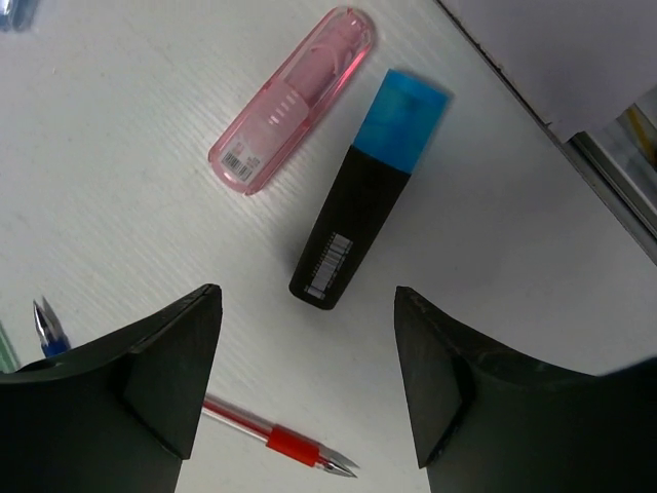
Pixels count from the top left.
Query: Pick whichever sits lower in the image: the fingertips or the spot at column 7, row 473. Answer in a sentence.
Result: In the image, the spot at column 7, row 473 appears lower than the fingertips.
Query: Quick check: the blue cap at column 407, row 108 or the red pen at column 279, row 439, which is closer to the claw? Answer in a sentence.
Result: When the blue cap at column 407, row 108 and the red pen at column 279, row 439 are compared by distance to the fingertips, the closer is the blue cap.
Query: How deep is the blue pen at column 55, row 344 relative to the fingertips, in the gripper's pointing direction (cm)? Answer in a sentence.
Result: Along the gripper's pointing direction, the blue pen at column 55, row 344 lies ahead of the fingertips by 2.0 centimetres.
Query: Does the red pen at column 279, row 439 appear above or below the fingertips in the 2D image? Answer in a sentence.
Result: The red pen at column 279, row 439 appears below the fingertips in the 2D image.
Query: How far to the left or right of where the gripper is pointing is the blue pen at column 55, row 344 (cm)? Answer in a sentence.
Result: For the fingers to line up with the blue pen at column 55, row 344, the hand should shift 14.6 centimetres left.
